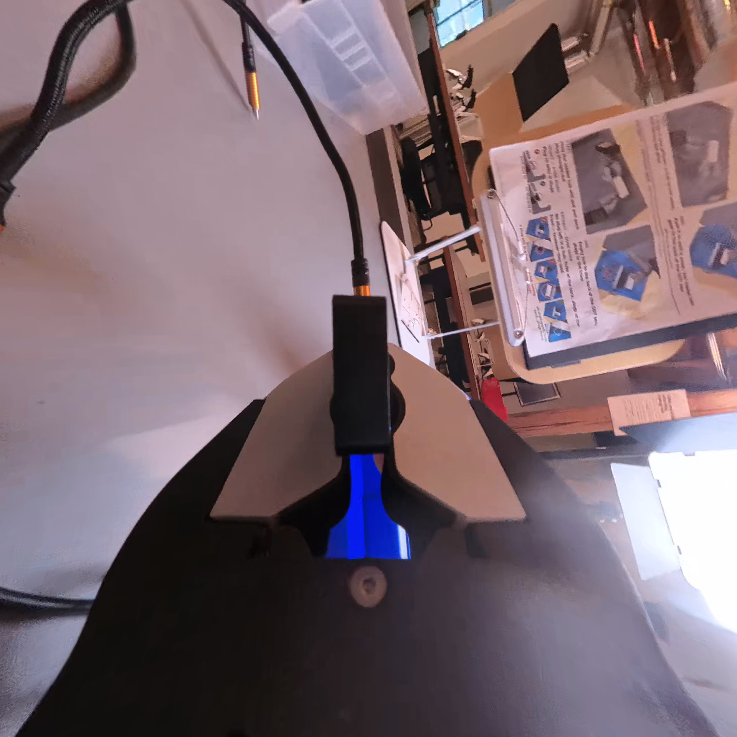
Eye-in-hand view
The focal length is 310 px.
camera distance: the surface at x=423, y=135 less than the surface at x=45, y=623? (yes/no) No
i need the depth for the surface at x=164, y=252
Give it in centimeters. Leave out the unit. 14.9
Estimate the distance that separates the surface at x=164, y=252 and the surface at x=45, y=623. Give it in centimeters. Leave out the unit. 14.4
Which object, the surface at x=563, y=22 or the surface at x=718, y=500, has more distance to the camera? surface at x=563, y=22
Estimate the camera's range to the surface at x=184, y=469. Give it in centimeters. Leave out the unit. 7.3
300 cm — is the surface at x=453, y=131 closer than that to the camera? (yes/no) Yes
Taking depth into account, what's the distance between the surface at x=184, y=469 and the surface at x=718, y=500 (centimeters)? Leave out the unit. 69.8
